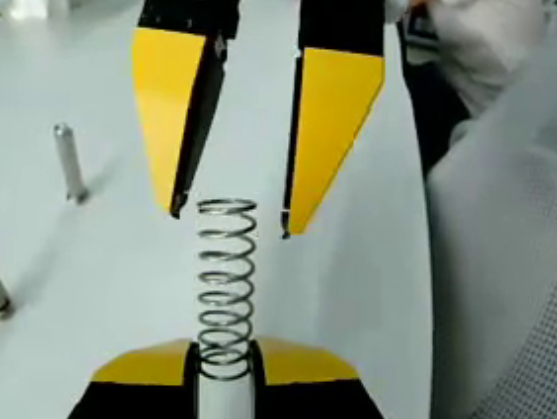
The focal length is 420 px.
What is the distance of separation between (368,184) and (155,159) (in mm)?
233

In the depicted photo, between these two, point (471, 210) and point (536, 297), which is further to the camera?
point (471, 210)

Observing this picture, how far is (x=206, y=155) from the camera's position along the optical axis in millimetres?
319

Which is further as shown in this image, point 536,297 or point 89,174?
point 89,174

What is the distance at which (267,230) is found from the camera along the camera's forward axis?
26.8cm

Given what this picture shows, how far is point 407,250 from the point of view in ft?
0.882

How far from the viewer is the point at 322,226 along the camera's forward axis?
10.89 inches

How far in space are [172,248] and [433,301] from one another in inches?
6.82

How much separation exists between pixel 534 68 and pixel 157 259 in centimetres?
28.7

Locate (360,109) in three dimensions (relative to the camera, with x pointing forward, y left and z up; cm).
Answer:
(10.0, -2.1, 2.4)

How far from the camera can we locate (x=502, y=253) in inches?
9.17

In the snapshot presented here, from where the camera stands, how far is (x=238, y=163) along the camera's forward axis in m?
0.317

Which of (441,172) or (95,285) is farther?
(441,172)

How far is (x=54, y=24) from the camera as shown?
0.521 m

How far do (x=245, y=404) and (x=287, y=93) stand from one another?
0.309 m

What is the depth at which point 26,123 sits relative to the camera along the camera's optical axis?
32.3 cm

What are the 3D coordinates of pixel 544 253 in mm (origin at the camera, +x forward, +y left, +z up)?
(206, -155, -30)
